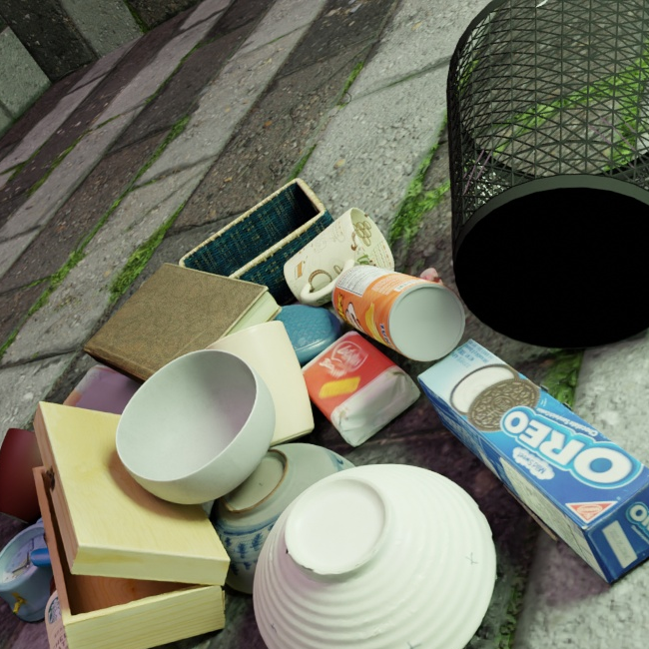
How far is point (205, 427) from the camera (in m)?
0.73
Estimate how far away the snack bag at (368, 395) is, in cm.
82.8
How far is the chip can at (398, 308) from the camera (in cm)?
81.0
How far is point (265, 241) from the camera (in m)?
1.06
